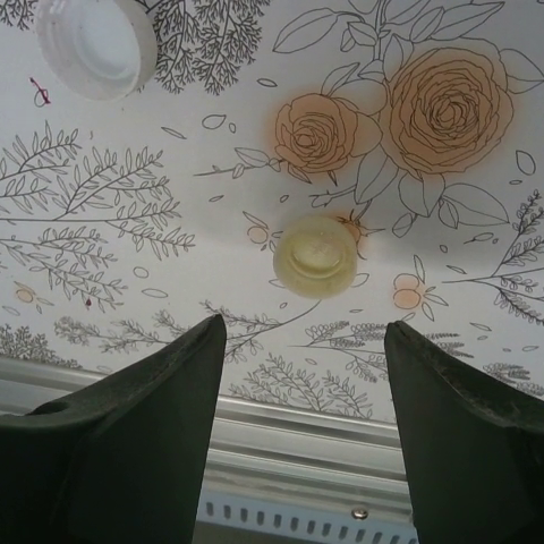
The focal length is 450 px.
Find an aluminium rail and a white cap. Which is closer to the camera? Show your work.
Aluminium rail: at (285, 436), depth ≈ 24.0 cm
White cap: at (96, 43), depth ≈ 13.6 cm
Depths: 13.6 < 24.0
Closer to the camera: white cap
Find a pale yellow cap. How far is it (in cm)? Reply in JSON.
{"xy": [317, 254], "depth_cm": 16.9}
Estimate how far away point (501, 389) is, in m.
0.086
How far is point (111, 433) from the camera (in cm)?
6.4
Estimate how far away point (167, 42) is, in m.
0.135
